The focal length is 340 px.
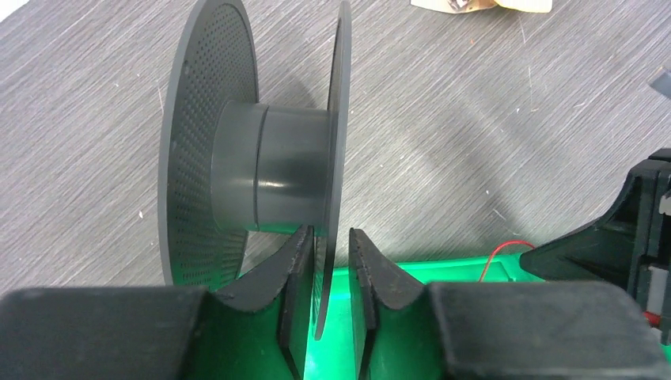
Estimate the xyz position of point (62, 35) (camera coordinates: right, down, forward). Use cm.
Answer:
(-24.7, -14.2, 30.7)

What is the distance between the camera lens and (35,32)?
0.305 meters

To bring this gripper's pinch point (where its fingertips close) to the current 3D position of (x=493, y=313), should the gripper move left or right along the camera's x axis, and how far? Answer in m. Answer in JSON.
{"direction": "right", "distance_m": 0.018}

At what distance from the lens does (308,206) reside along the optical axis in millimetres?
183

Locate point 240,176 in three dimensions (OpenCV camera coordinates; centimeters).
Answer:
(-4.9, -0.8, 17.7)

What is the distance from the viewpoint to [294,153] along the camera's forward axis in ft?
0.589

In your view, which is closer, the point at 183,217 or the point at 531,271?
the point at 183,217

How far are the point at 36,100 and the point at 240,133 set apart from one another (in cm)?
25.9

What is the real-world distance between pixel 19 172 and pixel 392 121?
34.2 cm

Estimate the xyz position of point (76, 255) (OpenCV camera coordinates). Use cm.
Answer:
(-23.3, 5.7, 30.5)

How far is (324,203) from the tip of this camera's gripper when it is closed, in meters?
0.033

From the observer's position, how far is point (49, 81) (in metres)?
0.305

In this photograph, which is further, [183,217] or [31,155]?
[31,155]

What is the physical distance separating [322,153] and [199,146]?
0.060 metres

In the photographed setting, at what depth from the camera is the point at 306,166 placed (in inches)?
7.04

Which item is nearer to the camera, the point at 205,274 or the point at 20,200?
the point at 205,274

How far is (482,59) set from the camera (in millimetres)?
336

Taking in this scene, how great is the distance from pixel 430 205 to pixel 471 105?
0.107 meters

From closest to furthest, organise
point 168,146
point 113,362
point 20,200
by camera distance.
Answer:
point 113,362 → point 168,146 → point 20,200

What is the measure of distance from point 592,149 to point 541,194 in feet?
0.236

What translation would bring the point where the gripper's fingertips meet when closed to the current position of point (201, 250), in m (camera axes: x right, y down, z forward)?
(-0.063, 0.011, 0.016)

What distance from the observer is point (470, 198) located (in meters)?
0.333

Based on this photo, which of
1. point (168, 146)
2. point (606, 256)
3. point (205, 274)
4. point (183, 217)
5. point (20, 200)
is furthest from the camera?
point (20, 200)

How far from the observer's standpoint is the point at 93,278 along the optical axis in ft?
1.002

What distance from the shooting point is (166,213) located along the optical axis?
125mm

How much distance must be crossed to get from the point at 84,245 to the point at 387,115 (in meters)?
0.303

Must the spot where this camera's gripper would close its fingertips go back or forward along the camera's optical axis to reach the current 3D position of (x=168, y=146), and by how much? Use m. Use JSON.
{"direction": "back", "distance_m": 0.028}
